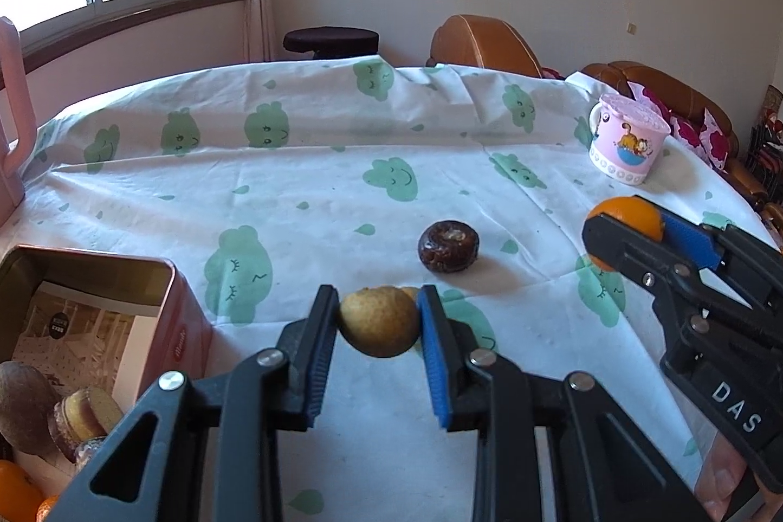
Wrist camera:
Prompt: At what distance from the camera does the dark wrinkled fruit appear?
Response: About 0.187m.

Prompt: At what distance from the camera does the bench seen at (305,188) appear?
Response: About 0.252m.

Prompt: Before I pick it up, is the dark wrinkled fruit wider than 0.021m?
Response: Yes.

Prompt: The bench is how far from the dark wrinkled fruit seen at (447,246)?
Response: About 0.122m.

